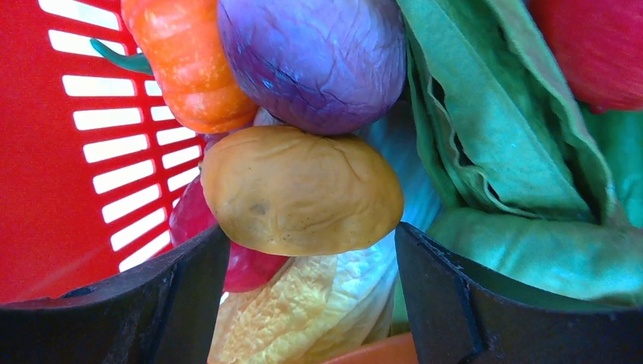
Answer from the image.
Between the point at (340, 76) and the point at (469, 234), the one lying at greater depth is the point at (469, 234).
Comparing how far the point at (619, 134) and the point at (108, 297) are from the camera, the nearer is the point at (108, 297).
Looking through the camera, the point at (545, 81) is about 9.6 centimetres away.
